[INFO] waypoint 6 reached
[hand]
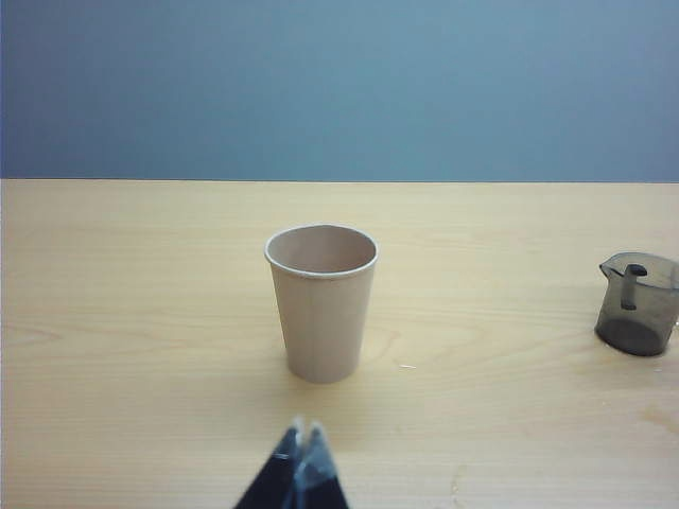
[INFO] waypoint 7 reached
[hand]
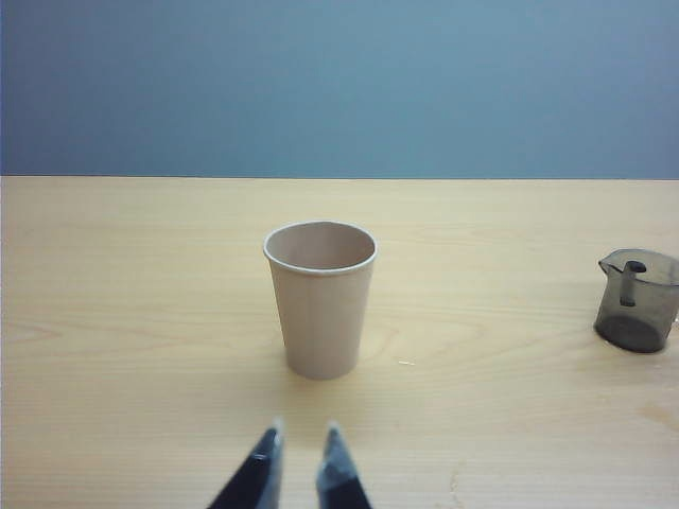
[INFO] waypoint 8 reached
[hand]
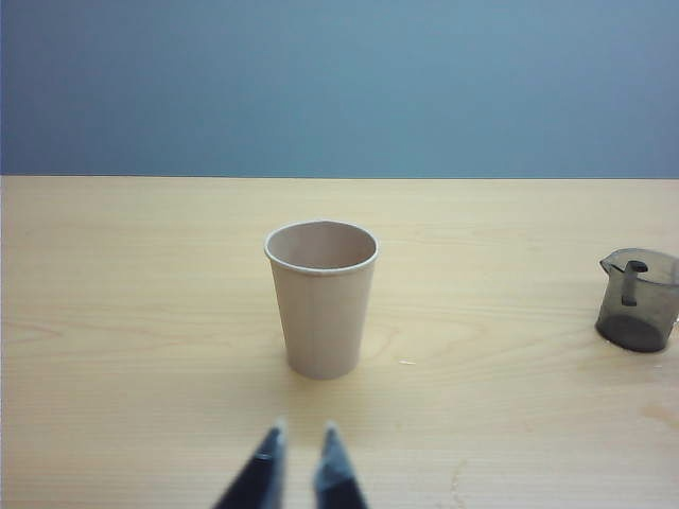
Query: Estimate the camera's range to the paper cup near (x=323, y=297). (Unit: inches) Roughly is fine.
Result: 12 inches.
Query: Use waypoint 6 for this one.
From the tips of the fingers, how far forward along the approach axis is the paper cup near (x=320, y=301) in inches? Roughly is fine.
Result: 7 inches.
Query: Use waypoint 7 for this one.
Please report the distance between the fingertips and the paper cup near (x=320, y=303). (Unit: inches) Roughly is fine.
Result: 8 inches.
